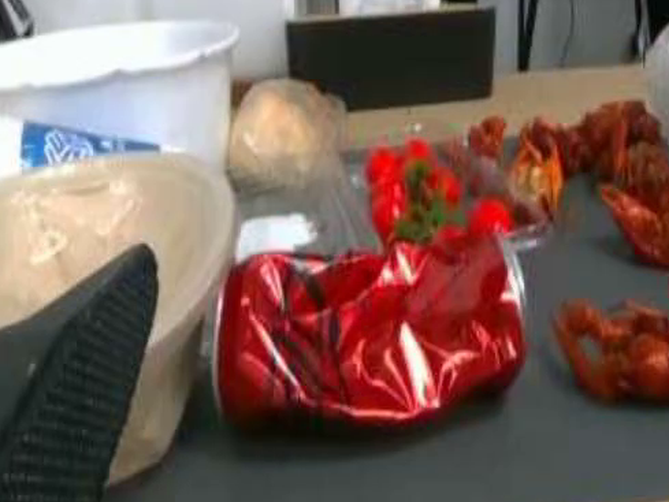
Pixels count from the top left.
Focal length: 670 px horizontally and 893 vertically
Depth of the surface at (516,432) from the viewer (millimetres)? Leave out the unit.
276
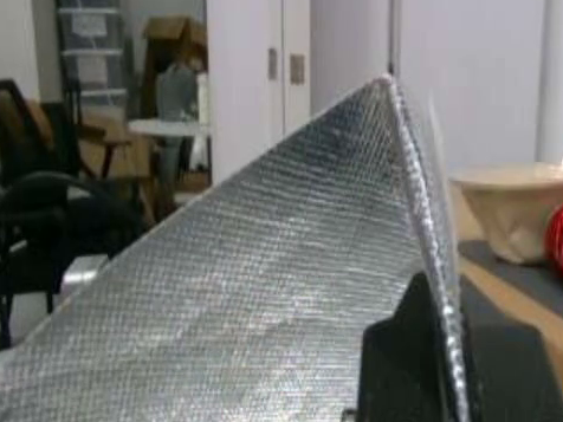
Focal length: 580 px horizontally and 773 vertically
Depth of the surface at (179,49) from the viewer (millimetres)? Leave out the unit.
4112
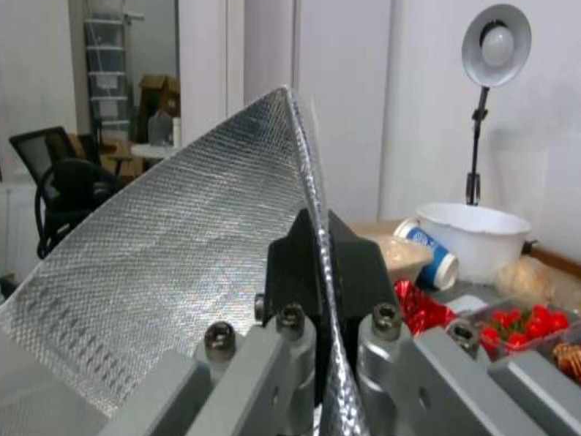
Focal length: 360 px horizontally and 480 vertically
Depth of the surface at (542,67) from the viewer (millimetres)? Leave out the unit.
886
